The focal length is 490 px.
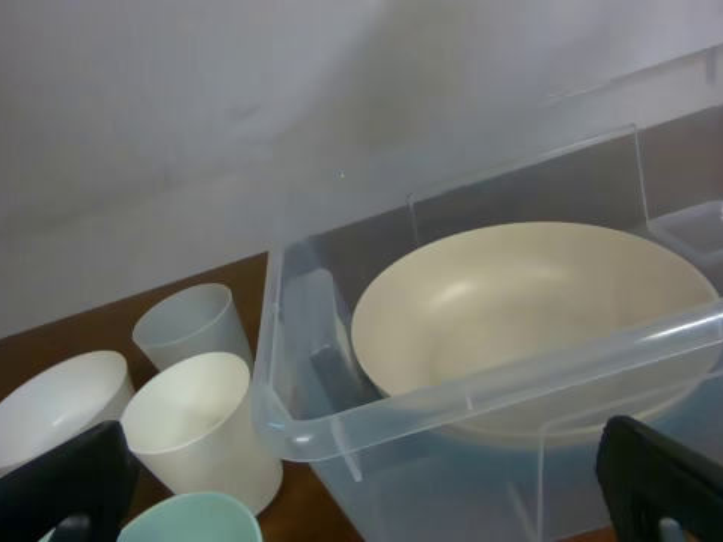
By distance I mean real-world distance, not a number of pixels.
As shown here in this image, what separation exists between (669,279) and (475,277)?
0.125 m

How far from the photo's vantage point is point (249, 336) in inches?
18.04

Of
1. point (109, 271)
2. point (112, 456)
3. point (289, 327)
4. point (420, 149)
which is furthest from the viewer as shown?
point (109, 271)

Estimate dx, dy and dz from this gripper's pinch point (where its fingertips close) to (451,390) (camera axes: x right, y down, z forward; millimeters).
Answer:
(27, 3, 56)

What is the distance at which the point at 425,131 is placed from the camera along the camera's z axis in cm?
59.2

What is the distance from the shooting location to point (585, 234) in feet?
1.094

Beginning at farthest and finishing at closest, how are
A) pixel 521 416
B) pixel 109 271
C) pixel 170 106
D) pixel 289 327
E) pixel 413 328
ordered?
pixel 109 271 → pixel 170 106 → pixel 413 328 → pixel 289 327 → pixel 521 416

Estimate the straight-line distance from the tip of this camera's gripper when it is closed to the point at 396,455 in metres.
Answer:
0.078

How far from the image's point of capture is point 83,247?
23.82 inches

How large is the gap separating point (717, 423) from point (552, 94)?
1.618 ft

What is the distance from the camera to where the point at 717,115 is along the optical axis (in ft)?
1.264

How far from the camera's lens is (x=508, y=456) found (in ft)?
0.587

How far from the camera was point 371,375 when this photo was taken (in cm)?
25.9

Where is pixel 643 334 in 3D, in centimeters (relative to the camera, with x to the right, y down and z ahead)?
(8.8, 2.0, 15.0)

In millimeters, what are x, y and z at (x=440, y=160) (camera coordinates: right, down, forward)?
(61, -85, 377)

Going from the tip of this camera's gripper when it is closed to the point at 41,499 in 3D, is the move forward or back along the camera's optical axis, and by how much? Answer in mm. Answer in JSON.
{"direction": "back", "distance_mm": 25}

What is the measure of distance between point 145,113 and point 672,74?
513 mm

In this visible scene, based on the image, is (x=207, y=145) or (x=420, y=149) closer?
(x=420, y=149)

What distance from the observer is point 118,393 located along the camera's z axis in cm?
38.4

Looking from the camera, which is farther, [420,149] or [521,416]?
[420,149]

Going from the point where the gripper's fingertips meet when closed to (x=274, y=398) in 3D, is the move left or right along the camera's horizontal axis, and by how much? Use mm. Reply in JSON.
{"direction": "left", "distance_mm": 31}

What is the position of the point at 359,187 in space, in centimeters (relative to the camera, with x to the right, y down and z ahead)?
(-0.2, -6.4, 37.8)

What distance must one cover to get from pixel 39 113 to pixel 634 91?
23.12 inches

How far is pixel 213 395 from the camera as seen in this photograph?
32.5 cm

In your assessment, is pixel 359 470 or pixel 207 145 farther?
pixel 207 145

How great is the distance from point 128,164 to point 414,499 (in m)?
0.524

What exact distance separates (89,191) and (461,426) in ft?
1.845
